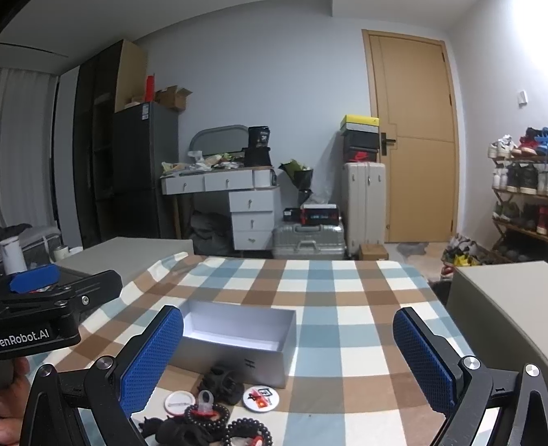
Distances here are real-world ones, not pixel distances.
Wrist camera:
The segment joining point 407,62 and point 214,90 has a length of 1.91 meters.
From where the picture was taken, point 323,39 is about 1.91 meters away.
The distance between the camera and point 302,228 comes out to 1.60 meters.
Along the camera's viewing axis, point 441,232 is 2.07 meters out.
Point 372,438 sits 0.17 meters from the camera.
The range from the camera to point 407,62 is 1.81 meters.
Relative to the camera, point 214,90 sits at a depth of 2.19 meters.
